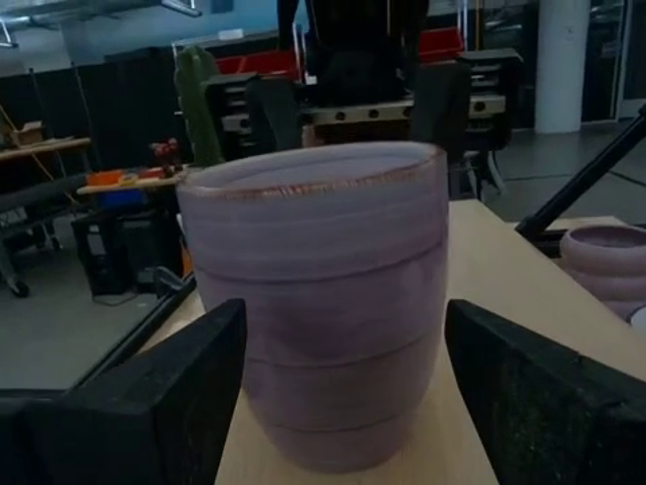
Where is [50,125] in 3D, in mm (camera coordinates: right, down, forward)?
(-2649, -1130, 4158)

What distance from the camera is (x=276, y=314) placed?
0.390 ft

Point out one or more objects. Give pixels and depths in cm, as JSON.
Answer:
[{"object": "mug", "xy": [319, 310], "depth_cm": 11.7}]

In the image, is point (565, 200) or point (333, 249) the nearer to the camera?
point (333, 249)

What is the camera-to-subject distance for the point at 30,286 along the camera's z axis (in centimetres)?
323.7

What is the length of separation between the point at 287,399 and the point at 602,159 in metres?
0.639

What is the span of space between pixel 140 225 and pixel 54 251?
157.7 centimetres

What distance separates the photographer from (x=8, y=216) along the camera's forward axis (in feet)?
11.051

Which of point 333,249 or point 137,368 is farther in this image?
point 333,249

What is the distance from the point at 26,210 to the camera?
3474mm

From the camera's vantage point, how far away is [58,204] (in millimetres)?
3697

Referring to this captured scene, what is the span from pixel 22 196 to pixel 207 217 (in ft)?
13.027

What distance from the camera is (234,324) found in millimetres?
92

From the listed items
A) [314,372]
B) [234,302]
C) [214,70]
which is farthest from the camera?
[214,70]

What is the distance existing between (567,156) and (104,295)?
4330mm

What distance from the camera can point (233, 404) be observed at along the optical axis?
9.3 cm

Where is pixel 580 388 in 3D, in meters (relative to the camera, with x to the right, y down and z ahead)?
(0.038, 0.021, 0.064)

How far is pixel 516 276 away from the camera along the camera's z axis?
11.19 inches
